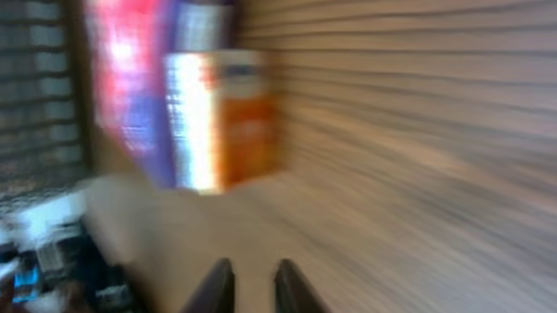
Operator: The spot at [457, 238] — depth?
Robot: 14.0 cm, roughly.
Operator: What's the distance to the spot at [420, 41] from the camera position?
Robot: It's roughly 13.5 cm from the lens.
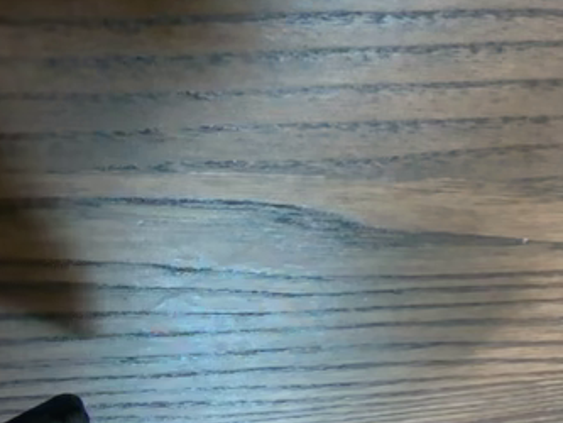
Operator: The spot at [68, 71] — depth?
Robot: 9.1 cm, roughly.
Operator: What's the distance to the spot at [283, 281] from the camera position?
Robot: It's roughly 11.4 cm from the lens.
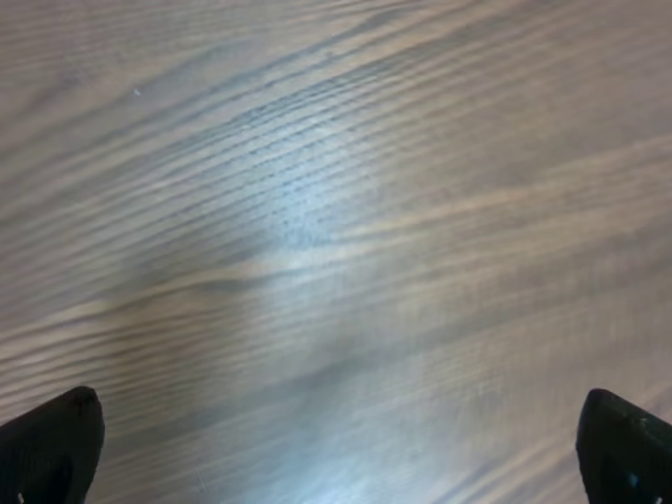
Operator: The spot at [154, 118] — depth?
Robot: 24.9 cm, roughly.
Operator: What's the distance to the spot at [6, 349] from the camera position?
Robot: It's roughly 23.2 cm from the lens.
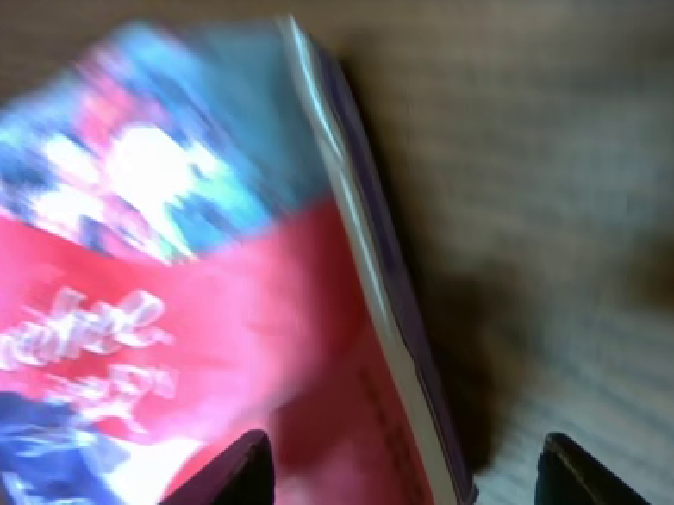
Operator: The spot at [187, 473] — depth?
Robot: 11.2 cm, roughly.
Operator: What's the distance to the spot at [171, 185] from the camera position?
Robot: It's roughly 10.3 cm from the lens.
